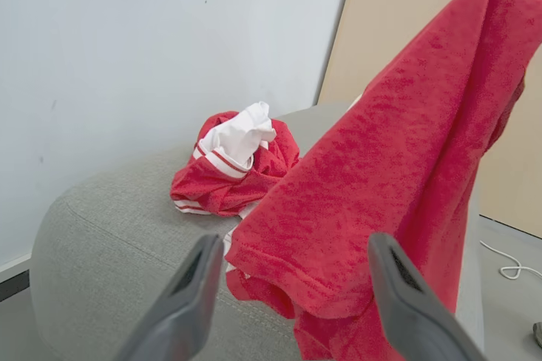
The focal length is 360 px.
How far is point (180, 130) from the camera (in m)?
0.929
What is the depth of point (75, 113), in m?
0.647
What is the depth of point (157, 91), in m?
0.800
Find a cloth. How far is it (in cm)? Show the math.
Position in the image: (245, 157)
Endpoints: (183, 211), (273, 120)
Size in pixels = sqrt((273 - 183)^2 + (211 - 120)^2) = 128 px
True size: about 14.6 cm
Distance from the camera = focal length * true size / size in pixels = 360 * 14.6 / 128 = 41.1 cm
